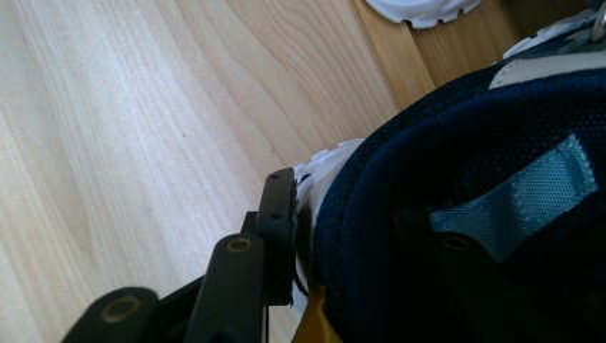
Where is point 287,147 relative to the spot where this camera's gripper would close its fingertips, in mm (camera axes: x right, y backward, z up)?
(-17, -57, 19)

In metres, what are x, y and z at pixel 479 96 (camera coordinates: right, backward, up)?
(0.036, -0.064, 0.015)

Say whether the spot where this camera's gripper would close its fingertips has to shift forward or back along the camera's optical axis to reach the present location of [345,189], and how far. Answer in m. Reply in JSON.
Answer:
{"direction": "back", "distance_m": 0.040}

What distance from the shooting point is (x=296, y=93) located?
0.170 meters

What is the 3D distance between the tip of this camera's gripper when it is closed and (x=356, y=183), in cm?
4.1

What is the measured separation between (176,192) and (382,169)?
0.129 meters

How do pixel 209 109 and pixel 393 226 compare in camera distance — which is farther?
pixel 209 109

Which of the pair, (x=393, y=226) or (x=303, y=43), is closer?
(x=393, y=226)

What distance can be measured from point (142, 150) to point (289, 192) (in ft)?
0.377

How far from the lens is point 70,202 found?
166mm

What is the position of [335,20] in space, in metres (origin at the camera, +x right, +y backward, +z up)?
(0.018, -0.171, 0.083)

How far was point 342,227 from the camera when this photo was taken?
6.8cm

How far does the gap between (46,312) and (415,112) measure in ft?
0.683

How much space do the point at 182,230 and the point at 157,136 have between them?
0.053 m

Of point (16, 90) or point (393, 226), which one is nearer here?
point (393, 226)

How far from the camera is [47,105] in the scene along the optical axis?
167mm

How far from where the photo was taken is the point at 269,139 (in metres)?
0.169

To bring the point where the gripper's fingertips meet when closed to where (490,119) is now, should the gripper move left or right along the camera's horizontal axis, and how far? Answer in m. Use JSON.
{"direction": "right", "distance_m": 0.032}

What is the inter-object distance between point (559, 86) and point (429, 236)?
0.126 feet

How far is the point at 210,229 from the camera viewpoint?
0.168 meters

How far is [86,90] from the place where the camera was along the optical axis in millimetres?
168

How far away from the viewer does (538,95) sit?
0.192ft

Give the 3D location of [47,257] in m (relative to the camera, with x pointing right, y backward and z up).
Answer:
(-0.137, -0.166, -0.047)

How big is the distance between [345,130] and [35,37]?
0.176 meters

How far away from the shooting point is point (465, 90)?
0.066 m
